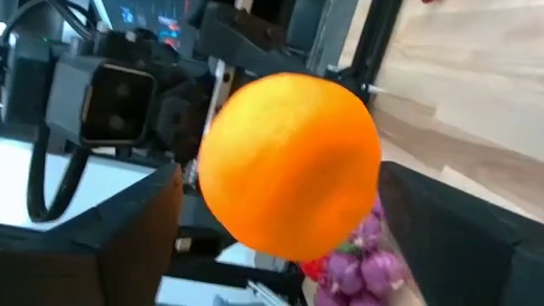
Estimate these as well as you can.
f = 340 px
Q1. Is the orange more than 30 millimeters wide, edge to edge?
A1. Yes

